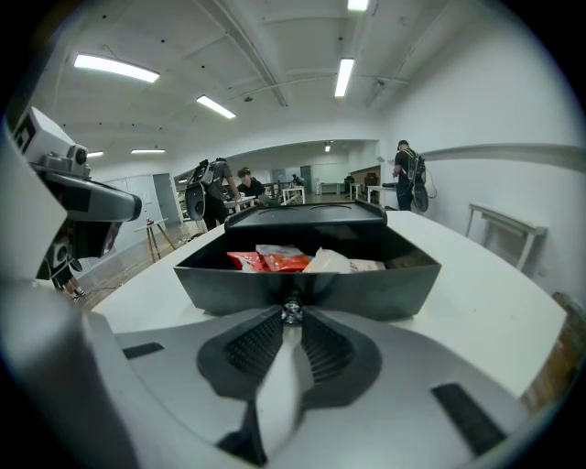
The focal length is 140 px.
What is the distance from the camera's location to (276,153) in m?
5.165

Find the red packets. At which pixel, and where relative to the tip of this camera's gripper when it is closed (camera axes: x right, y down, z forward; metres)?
(270, 262), offset (-0.021, -0.024, 0.050)

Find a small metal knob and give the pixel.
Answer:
(293, 311)

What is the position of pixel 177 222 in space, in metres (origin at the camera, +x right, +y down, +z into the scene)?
(-4.817, -0.639, 4.652)

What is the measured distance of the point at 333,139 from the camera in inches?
133.80

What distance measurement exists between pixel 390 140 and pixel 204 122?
226.05 inches

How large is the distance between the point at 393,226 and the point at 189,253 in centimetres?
56.3

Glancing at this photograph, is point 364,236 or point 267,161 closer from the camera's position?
point 364,236

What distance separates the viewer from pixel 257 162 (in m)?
5.271

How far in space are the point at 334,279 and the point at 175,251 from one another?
438mm

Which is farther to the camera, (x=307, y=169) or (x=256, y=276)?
(x=307, y=169)

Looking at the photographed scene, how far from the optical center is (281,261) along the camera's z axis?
15.6 centimetres

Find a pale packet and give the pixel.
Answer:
[339,262]

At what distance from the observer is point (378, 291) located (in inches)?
3.90

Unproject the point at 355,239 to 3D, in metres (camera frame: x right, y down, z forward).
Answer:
(0.085, 0.003, 0.184)

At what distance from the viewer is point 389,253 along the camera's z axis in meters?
0.161

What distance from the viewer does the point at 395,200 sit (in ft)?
10.399

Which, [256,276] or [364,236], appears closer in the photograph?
[256,276]

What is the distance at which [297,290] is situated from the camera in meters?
0.106

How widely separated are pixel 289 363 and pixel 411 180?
269.2 cm
